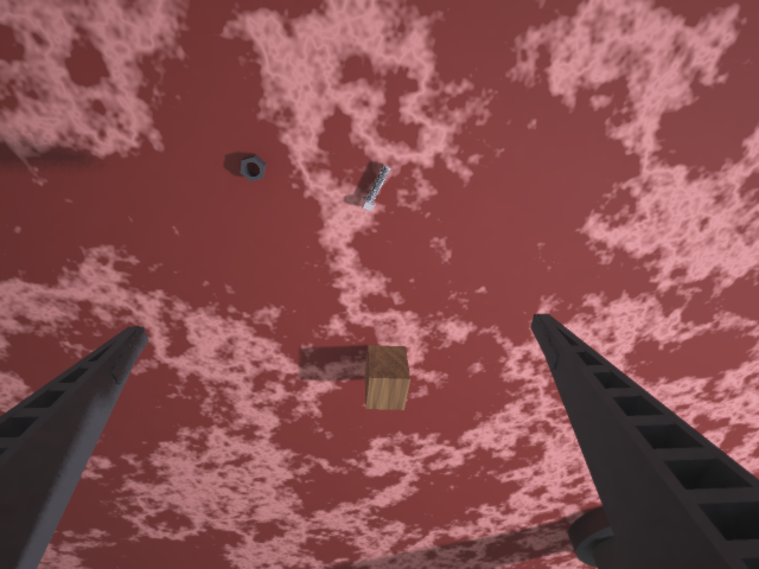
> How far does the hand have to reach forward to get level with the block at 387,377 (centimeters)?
7.0 cm forward.
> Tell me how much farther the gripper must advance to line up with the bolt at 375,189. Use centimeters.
9.1 cm more.
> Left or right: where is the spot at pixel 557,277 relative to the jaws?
Going by the photo, right.
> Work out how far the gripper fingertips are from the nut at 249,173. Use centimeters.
Estimated at 10.2 cm.
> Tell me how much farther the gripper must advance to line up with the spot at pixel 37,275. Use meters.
Approx. 0.092 m.
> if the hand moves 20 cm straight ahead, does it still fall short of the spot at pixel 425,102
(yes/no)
No.
